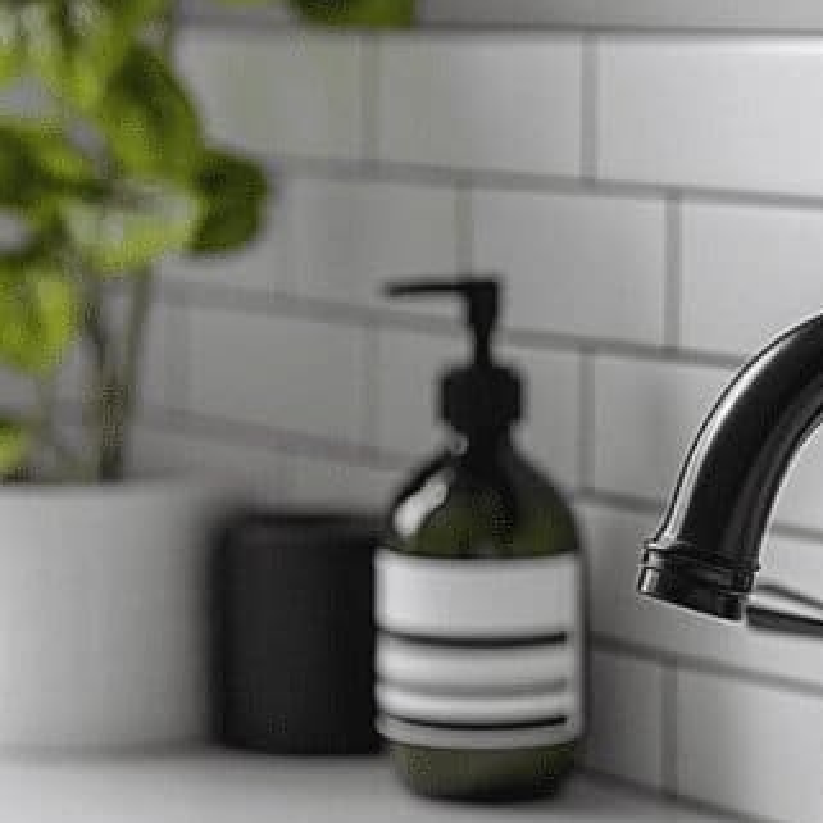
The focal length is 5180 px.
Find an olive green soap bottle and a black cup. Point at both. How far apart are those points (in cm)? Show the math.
Olive green soap bottle: pixel (480, 596), depth ~ 178.9 cm
Black cup: pixel (296, 631), depth ~ 190.7 cm
Difference across the image ~ 7.9 cm
Depth difference = 190.7 - 178.9 = 11.8 cm
Straight-line distance = sqrt(difference across the image**2 + depth difference**2) = sqrt(7.9**2 + 11.8**2) = 14.2 cm
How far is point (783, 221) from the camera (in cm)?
179.1
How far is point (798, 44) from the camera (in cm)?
177.4
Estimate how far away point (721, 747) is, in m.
1.825
